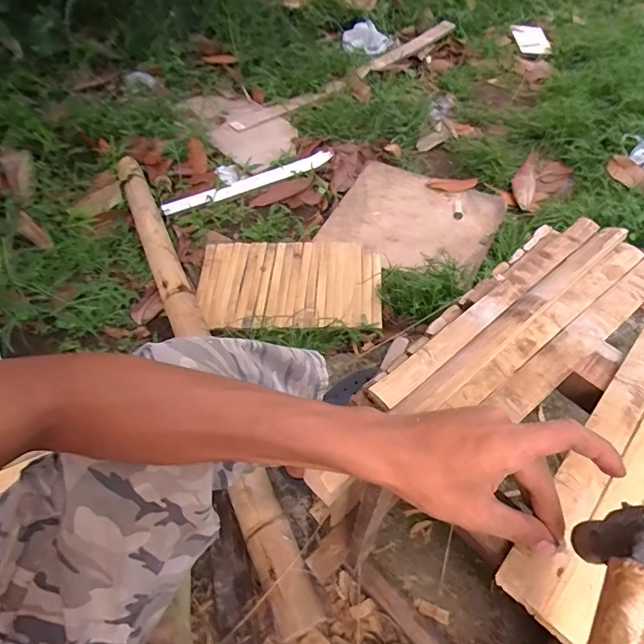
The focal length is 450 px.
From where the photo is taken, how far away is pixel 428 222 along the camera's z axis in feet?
4.298

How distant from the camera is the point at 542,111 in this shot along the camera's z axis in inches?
61.22

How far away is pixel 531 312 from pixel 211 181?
1174 mm

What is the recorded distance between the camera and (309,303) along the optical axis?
1.090m

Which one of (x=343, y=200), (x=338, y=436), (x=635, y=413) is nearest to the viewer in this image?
(x=338, y=436)

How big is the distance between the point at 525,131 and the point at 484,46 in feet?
2.466

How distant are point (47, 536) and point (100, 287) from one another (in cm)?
88.8

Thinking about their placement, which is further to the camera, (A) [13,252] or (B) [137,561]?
(A) [13,252]

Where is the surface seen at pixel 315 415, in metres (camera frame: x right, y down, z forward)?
(-0.004, 0.065, 0.309)

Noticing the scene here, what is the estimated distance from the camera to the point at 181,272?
1098 millimetres

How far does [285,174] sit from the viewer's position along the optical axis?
1423 millimetres

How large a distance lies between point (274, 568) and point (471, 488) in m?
0.519

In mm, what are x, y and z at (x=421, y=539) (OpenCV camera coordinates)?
(172, 374, 772)

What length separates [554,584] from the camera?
0.956 ft

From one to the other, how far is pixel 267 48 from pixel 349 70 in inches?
14.02

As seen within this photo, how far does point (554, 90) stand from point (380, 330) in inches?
50.95

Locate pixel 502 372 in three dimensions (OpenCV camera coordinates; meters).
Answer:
(0.158, 0.045, 0.394)

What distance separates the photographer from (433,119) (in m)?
1.618

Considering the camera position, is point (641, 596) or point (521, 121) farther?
point (521, 121)

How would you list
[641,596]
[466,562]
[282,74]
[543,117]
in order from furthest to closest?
[282,74]
[543,117]
[466,562]
[641,596]

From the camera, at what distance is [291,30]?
187.5cm

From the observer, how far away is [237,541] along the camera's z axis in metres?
0.763

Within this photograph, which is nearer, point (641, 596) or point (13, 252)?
point (641, 596)
